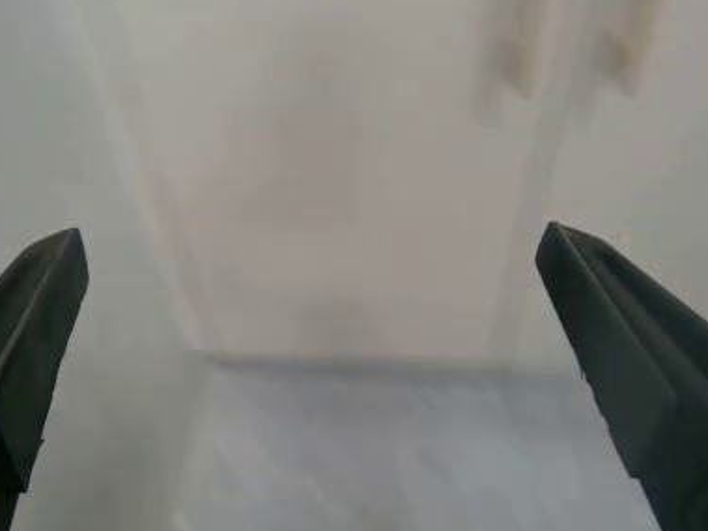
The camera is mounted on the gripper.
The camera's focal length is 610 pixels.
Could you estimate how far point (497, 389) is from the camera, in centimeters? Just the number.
94.3

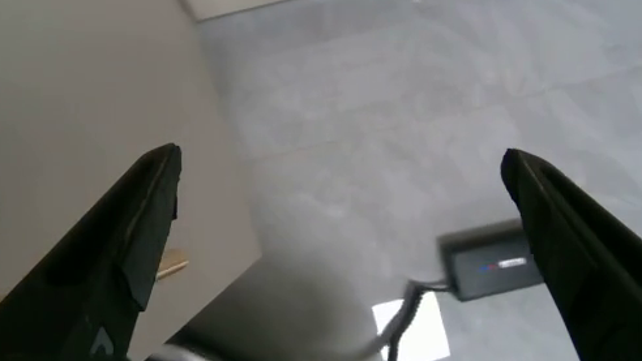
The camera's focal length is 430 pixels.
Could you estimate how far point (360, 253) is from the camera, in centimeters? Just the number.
75.2

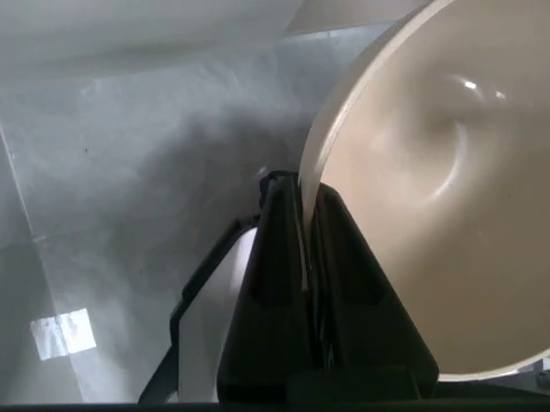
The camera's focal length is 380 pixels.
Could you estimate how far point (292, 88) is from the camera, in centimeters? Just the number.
60.6

